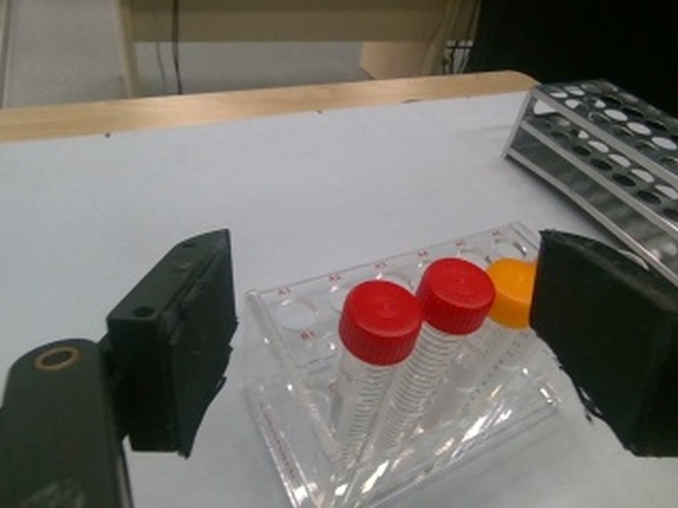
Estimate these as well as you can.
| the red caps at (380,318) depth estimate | 0.116 m |
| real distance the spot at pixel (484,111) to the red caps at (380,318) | 0.481 m |
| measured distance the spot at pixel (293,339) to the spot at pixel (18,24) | 2.816 m |
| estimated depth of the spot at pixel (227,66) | 2.166 m |
